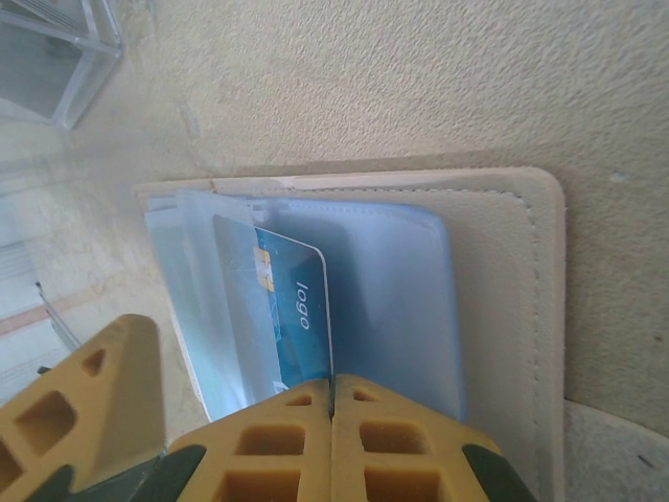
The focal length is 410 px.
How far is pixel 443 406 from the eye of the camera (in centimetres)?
8.4

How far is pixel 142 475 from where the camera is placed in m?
0.105

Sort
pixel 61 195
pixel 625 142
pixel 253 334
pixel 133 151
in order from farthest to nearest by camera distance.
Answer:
pixel 61 195 → pixel 133 151 → pixel 253 334 → pixel 625 142

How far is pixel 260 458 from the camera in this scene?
6.1cm

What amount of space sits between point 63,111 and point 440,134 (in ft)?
0.686

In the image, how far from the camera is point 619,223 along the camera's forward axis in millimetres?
57

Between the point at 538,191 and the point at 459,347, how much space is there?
33 mm

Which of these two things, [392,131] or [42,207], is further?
[42,207]

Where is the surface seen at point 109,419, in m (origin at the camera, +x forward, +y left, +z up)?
(0.093, 0.051, -0.039)

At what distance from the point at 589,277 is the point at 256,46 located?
85 millimetres

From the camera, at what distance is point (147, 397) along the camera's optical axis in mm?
108

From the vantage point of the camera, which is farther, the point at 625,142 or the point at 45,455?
the point at 45,455

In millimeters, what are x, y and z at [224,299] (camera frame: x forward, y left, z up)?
(140, 37, -17)

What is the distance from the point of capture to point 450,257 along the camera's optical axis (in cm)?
7.5

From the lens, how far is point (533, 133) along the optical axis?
0.061 meters

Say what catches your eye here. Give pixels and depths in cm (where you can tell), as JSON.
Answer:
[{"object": "clear sleeve", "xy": [388, 303]}, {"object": "blue card", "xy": [298, 314], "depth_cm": 10.2}]

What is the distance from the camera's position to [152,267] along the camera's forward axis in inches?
8.12

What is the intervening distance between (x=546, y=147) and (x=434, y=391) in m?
0.052
